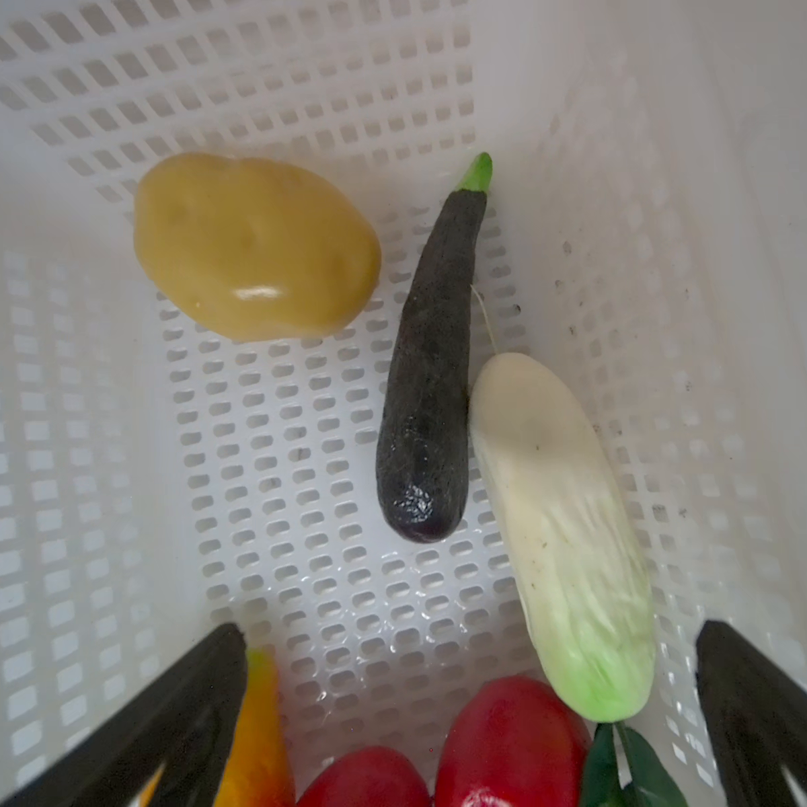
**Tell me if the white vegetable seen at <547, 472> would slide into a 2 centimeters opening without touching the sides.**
no

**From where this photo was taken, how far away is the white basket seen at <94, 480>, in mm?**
174 millimeters, roughly.

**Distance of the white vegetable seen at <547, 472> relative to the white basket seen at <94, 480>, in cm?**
17 centimeters

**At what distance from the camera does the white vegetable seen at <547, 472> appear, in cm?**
It's 16 centimeters away.

